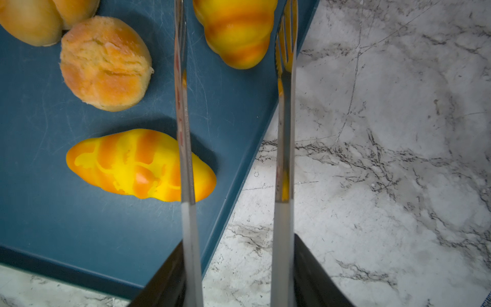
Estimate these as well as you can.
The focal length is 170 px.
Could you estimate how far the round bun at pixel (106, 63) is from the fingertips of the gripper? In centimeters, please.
15.2

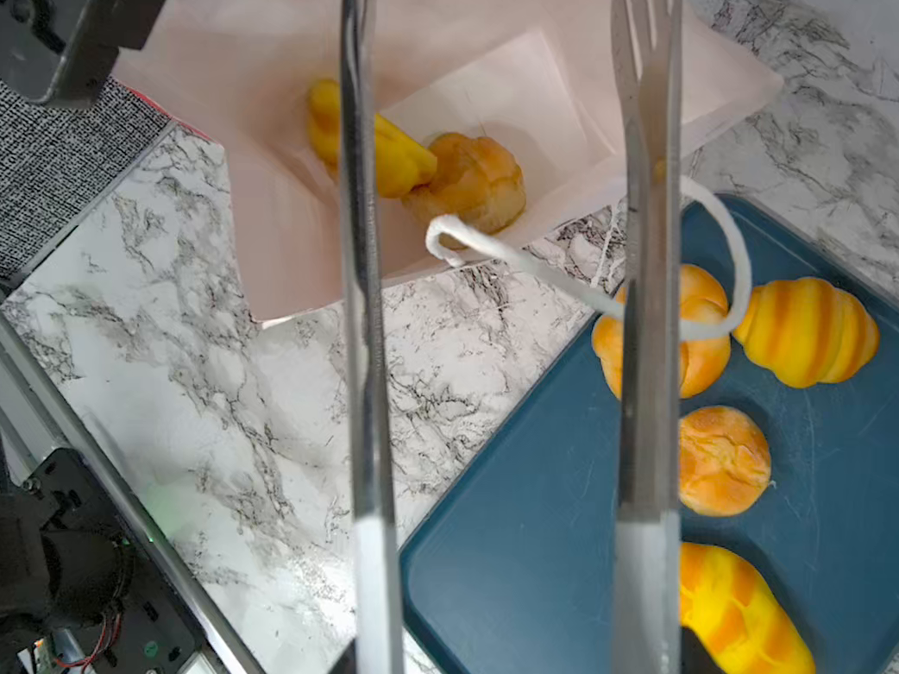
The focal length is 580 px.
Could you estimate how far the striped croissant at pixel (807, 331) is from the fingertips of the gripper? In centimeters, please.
33.9

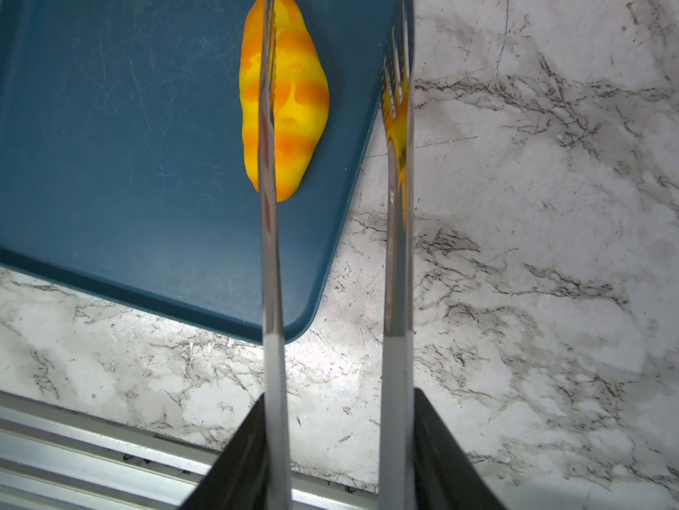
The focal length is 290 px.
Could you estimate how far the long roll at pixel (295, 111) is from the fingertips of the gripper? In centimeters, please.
16.6

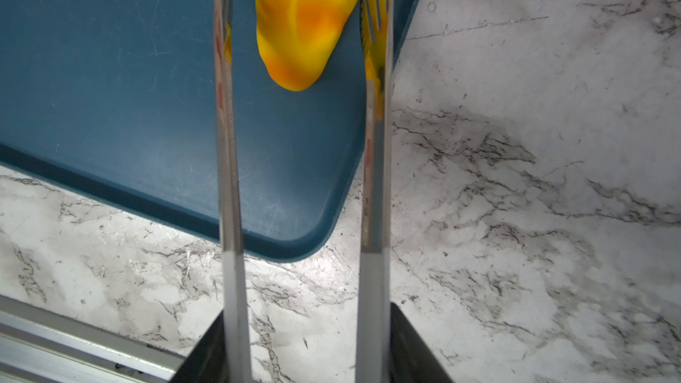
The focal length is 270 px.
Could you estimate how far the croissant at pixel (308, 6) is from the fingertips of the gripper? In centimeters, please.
13.4

